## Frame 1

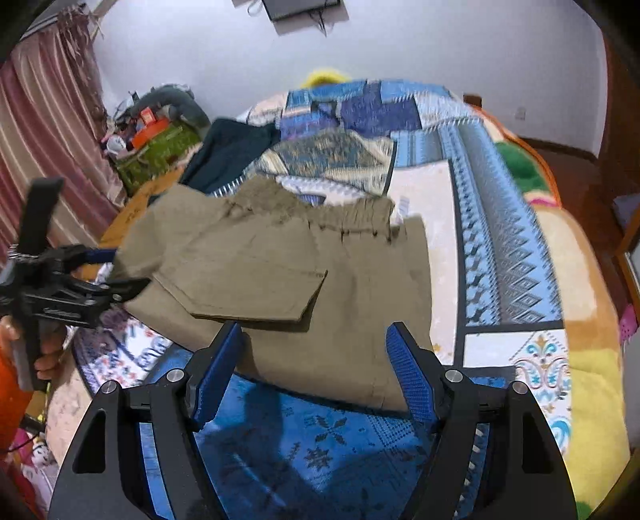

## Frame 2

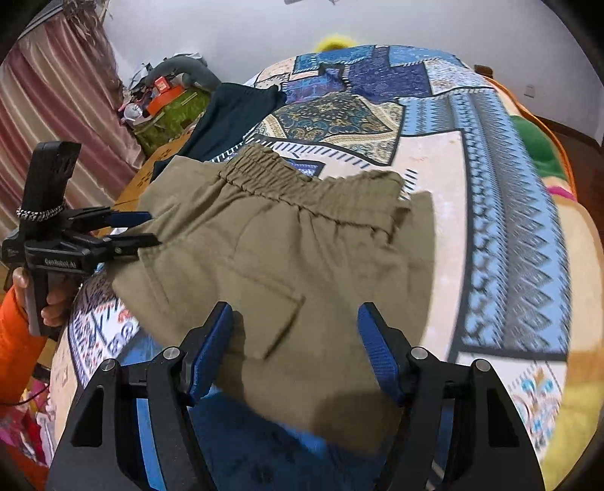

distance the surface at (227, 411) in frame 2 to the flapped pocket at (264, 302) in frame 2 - 2.5 inches
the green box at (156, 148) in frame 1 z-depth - 47.1 inches
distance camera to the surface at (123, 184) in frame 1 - 55.6 inches
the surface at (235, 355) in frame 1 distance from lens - 3.9 inches
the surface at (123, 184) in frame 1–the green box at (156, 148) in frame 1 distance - 21.2 inches
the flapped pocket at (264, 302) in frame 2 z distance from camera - 4.9 inches
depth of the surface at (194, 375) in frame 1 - 2.8 inches
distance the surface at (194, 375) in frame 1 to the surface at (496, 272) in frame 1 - 8.3 inches
